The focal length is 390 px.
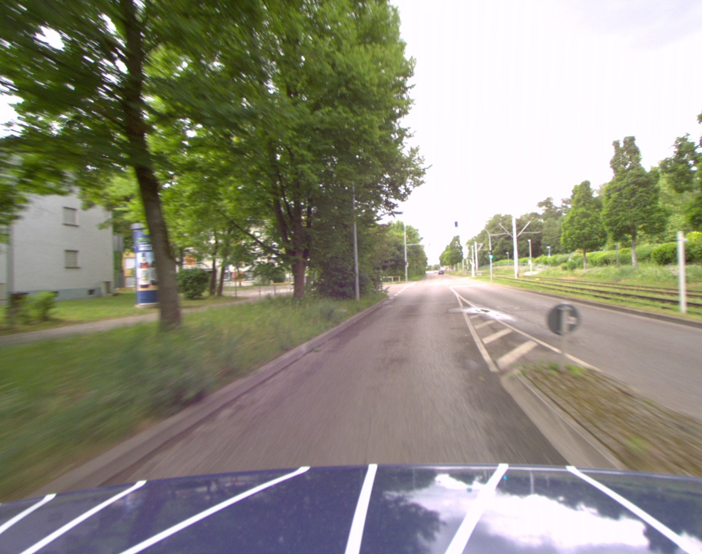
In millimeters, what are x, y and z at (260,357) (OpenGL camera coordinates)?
(-1502, -1356, -6655)

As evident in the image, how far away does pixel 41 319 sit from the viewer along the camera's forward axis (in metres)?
14.2

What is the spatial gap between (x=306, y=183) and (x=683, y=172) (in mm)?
21142

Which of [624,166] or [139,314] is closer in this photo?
[139,314]

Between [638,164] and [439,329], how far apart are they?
92.0 ft

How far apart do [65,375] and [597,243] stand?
43.3 m

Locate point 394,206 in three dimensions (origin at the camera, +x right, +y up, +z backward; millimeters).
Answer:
(2512, 3865, -21015)

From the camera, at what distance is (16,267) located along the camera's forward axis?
2154 centimetres

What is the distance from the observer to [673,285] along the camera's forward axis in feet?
73.8

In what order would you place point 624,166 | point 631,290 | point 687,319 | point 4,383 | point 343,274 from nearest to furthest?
point 4,383 < point 687,319 < point 343,274 < point 631,290 < point 624,166

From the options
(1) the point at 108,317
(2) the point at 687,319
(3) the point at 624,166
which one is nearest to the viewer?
(2) the point at 687,319

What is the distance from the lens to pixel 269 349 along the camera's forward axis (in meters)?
7.64

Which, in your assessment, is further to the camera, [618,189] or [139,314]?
[618,189]

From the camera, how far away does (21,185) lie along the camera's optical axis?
7930mm

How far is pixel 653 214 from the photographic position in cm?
2732

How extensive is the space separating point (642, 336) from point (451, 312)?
7.56 metres

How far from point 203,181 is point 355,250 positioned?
7.34 meters

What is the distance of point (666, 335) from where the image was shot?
28.2 ft

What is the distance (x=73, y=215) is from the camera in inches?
989

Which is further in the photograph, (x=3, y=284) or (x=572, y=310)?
(x=3, y=284)

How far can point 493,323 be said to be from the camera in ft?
38.8

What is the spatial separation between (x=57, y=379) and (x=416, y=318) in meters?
10.8

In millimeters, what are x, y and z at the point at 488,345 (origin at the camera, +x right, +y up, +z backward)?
(3128, -1537, -8523)
